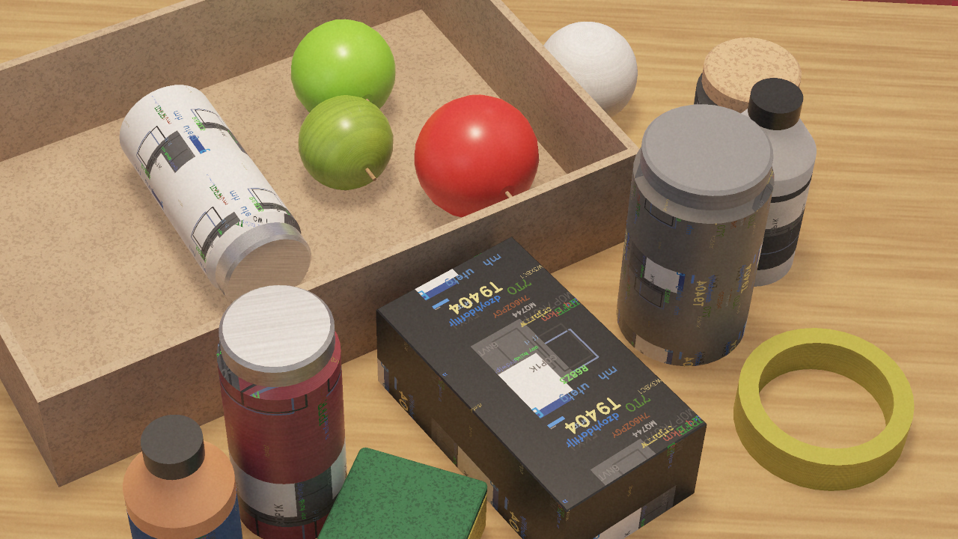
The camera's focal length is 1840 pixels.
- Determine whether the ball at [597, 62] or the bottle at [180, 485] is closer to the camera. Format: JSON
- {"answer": "bottle"}
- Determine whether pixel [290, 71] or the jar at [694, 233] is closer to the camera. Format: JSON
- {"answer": "jar at [694, 233]"}
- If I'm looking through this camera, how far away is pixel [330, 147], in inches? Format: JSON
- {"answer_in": 44.4}
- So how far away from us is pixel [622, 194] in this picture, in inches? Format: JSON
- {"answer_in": 43.8}
